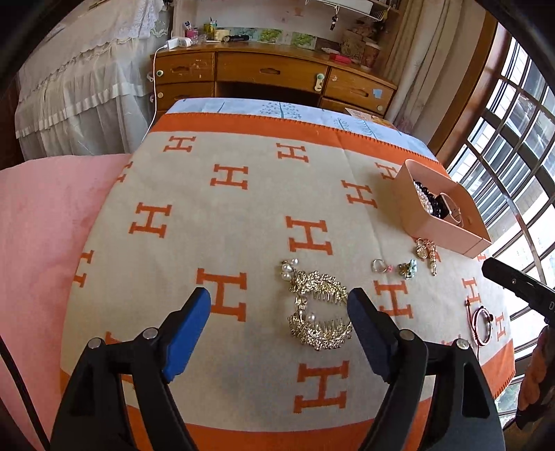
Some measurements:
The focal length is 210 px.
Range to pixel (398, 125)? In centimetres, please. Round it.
The depth is 86 cm.

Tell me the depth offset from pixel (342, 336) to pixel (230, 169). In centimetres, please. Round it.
Pixel (230, 169) is farther by 10 cm.

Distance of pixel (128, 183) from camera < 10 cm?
No

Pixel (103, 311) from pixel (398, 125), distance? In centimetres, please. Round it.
Around 125 cm.

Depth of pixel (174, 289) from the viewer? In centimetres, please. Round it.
Depth: 17 cm.

